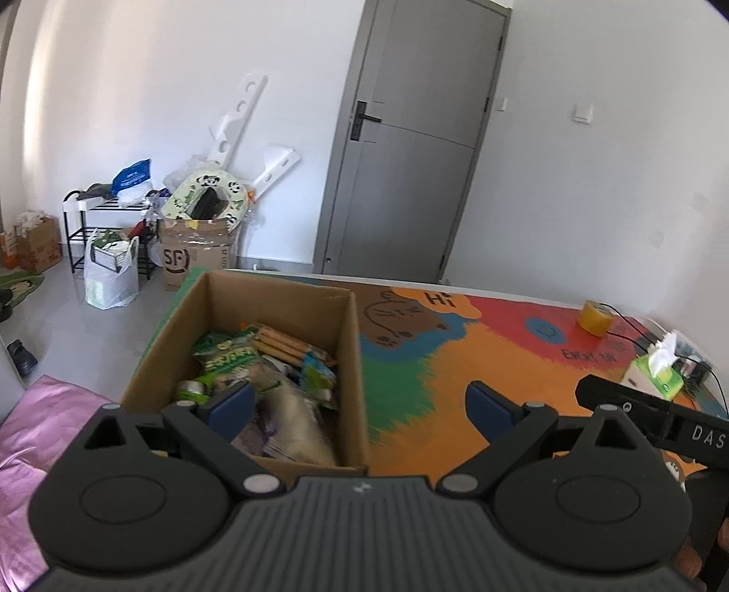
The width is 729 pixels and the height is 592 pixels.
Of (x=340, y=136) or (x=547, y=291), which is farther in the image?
(x=340, y=136)

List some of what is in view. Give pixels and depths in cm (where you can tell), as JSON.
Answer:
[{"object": "SF carton", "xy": [196, 255], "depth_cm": 161.3}, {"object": "colourful table mat", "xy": [438, 378], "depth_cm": 41.8}, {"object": "green tissue box", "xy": [654, 371]}, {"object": "pink cloth", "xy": [32, 437]}, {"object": "yellow tape roll", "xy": [595, 317], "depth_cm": 62.1}, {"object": "open cardboard box", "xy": [353, 346], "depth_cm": 27.5}]

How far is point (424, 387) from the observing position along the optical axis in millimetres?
400

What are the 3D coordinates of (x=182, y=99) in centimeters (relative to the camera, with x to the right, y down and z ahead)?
(-99.5, -113.5, 144.4)

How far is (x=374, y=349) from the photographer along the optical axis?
0.447 metres

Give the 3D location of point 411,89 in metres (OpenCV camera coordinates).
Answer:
(0.280, -1.222, 1.648)

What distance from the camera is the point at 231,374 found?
10.49 inches

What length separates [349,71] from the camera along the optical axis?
1.544 meters

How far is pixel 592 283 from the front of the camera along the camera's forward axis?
41.76 inches

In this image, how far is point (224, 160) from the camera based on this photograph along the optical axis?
1.570 m

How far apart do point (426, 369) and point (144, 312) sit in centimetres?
162.0

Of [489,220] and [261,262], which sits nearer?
[489,220]

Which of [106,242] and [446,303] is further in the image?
[106,242]

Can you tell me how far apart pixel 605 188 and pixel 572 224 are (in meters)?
0.224

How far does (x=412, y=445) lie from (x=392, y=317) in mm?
242

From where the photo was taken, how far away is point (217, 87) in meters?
1.453

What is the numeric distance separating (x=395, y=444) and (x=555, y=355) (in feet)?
1.216

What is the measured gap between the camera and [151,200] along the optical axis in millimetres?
1447
